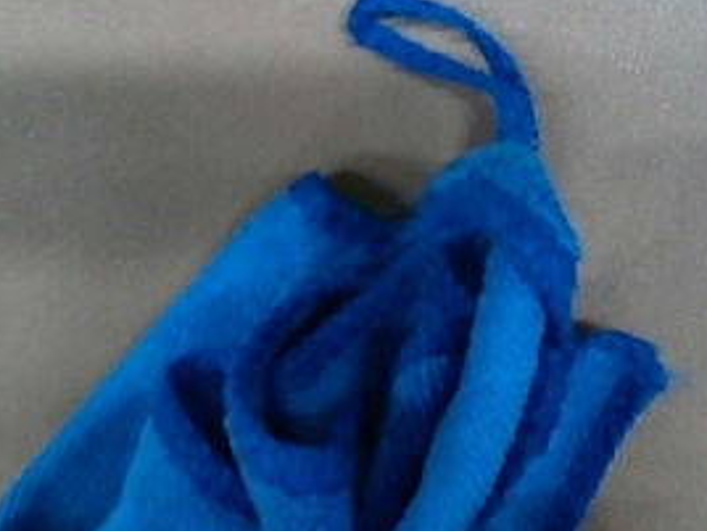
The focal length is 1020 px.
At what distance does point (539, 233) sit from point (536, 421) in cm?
2.3

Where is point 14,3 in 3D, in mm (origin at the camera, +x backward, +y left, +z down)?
(-152, 50, -39)

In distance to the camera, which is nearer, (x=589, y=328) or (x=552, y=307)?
(x=552, y=307)

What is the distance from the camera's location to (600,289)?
0.504 ft

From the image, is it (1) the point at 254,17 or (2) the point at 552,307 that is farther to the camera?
(1) the point at 254,17

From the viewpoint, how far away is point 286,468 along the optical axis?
0.402ft

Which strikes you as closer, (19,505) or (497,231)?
(497,231)

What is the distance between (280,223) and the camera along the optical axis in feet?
0.476

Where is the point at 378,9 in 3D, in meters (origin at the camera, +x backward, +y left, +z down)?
(-0.147, -0.004, -0.037)

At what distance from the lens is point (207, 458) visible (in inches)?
5.27

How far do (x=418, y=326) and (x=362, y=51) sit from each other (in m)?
0.044

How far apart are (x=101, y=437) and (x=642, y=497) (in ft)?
0.270

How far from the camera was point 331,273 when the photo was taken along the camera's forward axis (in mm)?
139

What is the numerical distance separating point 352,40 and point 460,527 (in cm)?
7.0

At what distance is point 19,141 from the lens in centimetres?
15.7

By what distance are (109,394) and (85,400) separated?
0.053 ft

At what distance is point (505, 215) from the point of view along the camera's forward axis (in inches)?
5.10

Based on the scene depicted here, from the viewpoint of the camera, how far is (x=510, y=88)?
0.147m

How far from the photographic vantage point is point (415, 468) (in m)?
0.126

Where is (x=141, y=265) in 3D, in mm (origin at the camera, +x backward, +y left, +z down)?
(-159, 32, 0)
